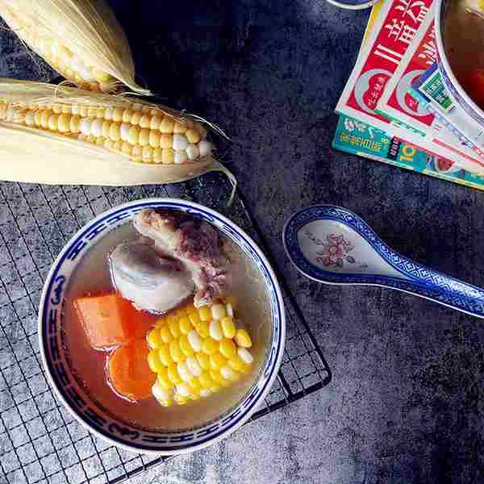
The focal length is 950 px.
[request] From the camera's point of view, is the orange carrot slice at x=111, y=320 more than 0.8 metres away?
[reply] no
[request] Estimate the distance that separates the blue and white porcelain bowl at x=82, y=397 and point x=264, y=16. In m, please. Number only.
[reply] 0.266
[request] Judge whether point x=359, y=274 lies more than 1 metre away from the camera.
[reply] no
